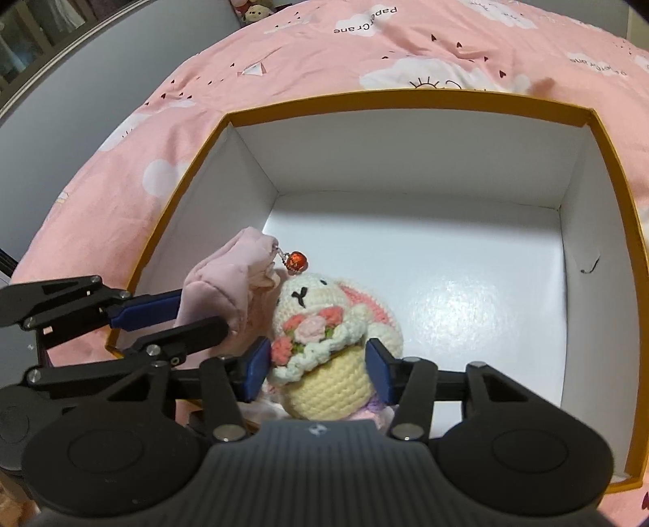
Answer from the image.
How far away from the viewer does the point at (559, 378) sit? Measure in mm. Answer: Around 158 millimeters.
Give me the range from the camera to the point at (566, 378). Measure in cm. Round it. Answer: Around 15 centimeters.
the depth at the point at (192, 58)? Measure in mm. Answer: Around 631 millimeters.
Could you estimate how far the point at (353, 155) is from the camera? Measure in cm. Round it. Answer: Around 24 centimeters.
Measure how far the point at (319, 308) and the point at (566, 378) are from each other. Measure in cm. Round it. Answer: Around 18 centimeters.
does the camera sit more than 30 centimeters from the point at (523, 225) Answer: No.
